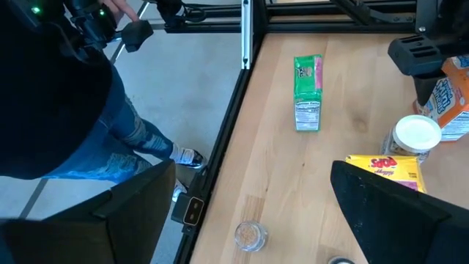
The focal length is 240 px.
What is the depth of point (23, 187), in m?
1.806
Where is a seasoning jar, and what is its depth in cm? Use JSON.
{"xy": [412, 138], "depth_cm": 27.5}
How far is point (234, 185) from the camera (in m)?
0.431
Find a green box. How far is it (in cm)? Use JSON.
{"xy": [308, 63], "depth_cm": 34.2}
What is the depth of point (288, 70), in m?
0.500
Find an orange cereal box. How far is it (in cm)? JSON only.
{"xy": [398, 168], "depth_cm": 25.1}
